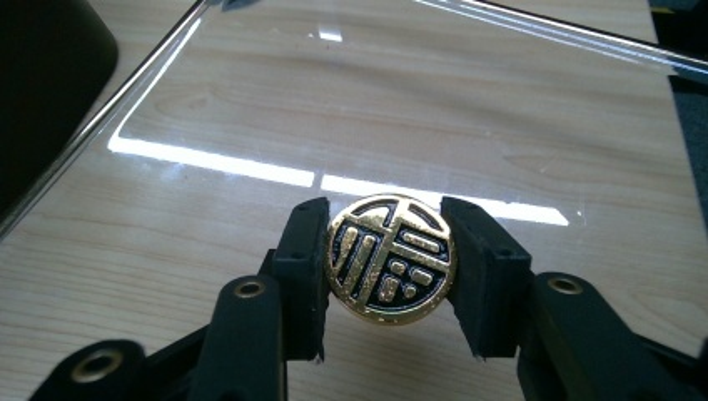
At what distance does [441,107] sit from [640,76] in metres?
0.107

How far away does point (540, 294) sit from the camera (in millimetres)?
67

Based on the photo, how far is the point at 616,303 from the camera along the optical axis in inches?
5.51

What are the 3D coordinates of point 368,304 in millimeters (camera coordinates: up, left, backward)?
(-24, -3, -84)

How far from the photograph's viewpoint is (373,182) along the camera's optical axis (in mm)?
167

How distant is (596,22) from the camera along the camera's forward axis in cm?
20.8

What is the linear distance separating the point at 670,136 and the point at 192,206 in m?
0.227

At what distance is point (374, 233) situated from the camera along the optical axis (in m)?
0.090

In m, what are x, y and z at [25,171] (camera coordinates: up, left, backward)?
(0.013, 0.150, -0.165)

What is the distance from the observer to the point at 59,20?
0.169 metres

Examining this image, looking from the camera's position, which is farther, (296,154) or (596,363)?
(296,154)

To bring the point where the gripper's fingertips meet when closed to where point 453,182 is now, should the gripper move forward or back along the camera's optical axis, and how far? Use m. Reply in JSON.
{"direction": "forward", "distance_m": 0.053}

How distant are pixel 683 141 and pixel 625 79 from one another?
0.042 metres

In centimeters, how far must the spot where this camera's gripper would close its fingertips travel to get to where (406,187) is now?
5.6

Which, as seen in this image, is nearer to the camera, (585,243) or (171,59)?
(585,243)

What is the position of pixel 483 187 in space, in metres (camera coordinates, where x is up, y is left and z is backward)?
(0.006, -0.059, -0.163)

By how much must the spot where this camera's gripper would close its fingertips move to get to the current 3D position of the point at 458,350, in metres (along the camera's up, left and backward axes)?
(-0.049, -0.030, -0.022)

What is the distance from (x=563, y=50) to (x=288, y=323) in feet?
0.687

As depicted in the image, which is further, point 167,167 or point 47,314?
point 167,167

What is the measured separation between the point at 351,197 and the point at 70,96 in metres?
0.150

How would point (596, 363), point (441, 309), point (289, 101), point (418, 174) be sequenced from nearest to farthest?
point (596, 363) → point (441, 309) → point (418, 174) → point (289, 101)

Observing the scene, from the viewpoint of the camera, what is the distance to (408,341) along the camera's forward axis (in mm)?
136

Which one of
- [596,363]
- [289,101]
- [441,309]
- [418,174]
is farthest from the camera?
[289,101]

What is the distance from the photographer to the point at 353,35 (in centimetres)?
21.0

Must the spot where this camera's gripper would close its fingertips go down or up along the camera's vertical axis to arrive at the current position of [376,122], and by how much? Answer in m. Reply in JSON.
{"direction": "up", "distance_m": 0.045}

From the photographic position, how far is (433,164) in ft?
0.558

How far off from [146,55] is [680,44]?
0.300 m
